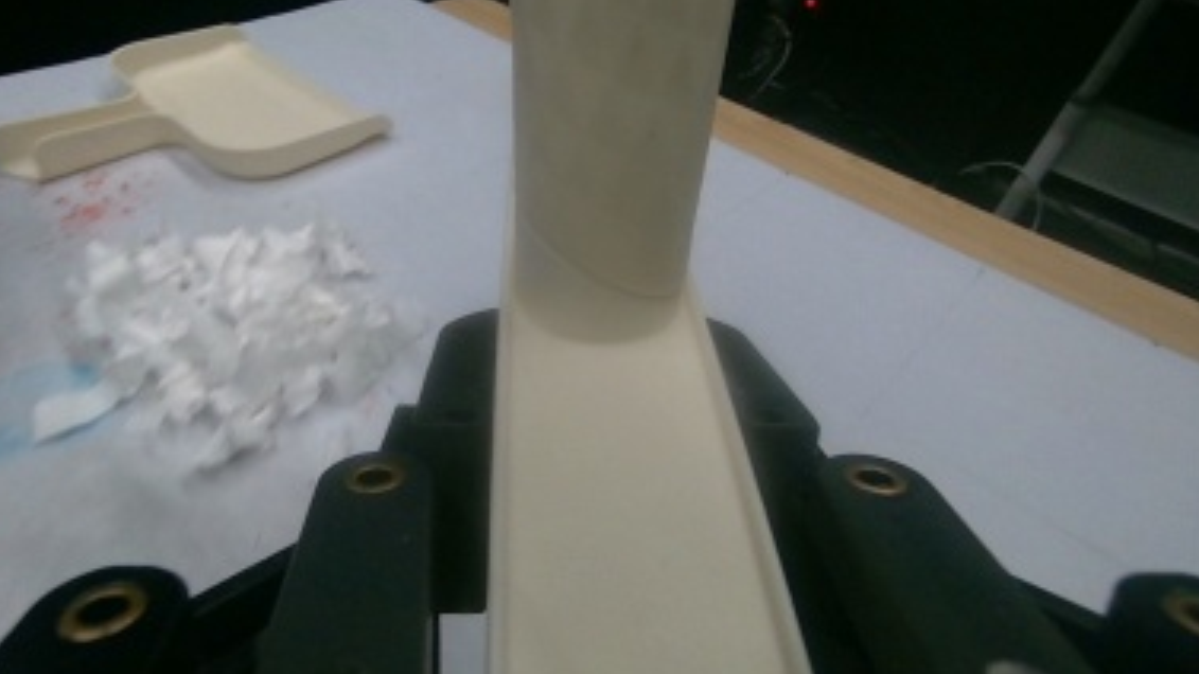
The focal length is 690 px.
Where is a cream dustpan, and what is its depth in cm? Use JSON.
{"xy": [214, 103], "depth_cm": 42.8}
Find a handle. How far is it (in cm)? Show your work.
Pixel: (46, 147)
Endpoints: (72, 112), (86, 167)
Apparent size = √((86 − 72)² + (167 − 112)²) = 57 px
Real size ≈ 3.1 cm
Depth = focal length × real size ÷ apparent size = 690 × 3.1 ÷ 57 = 37.5 cm
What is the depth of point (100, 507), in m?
0.23
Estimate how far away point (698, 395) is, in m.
0.09
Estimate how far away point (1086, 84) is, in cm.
127.2
